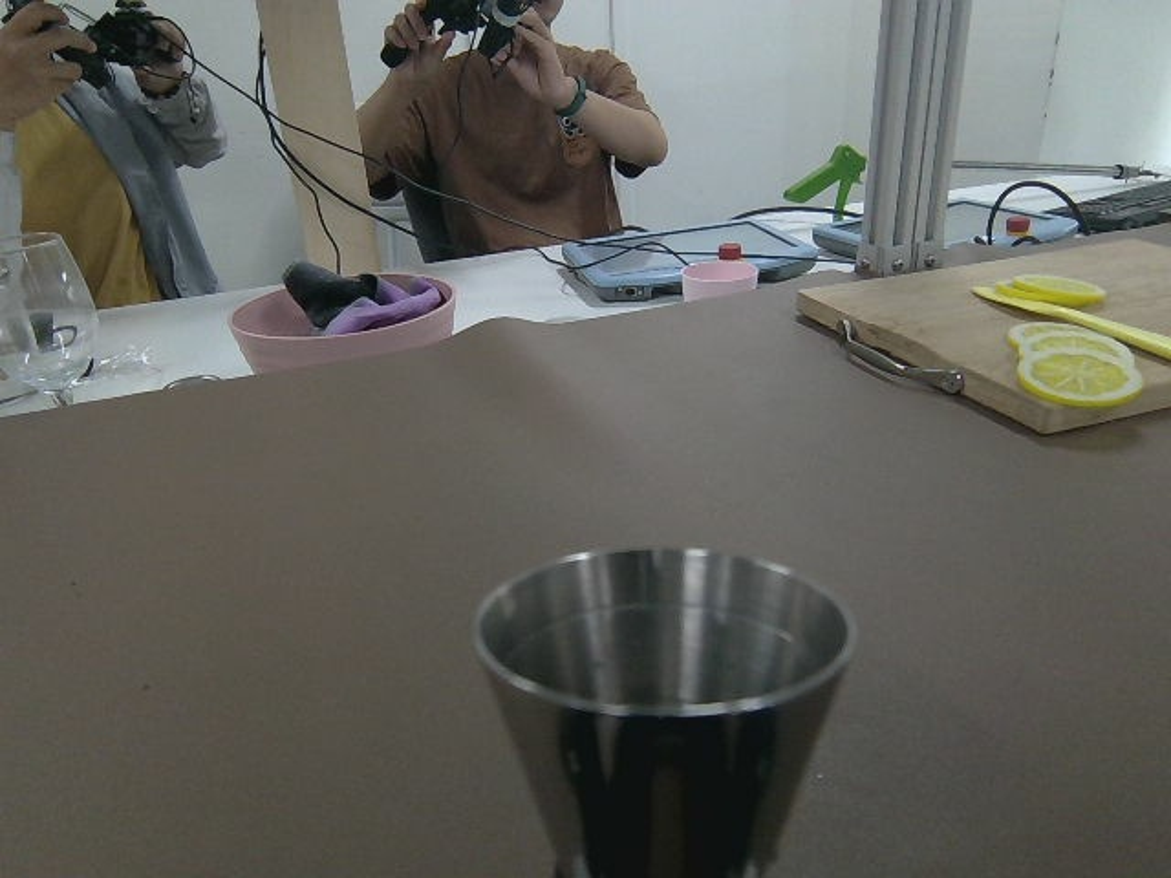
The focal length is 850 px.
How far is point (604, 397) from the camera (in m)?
0.512
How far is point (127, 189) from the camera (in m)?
1.297
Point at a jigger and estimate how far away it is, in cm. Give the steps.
Location: (665, 677)
Opposite edges: (502, 713), (824, 713)
Size in the image = 824 − 502 = 322 px
Actual size ≈ 4.6 cm
Distance = focal length × actual size / size in the image = 850 × 4.6 / 322 = 12.1 cm
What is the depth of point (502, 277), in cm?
117.2
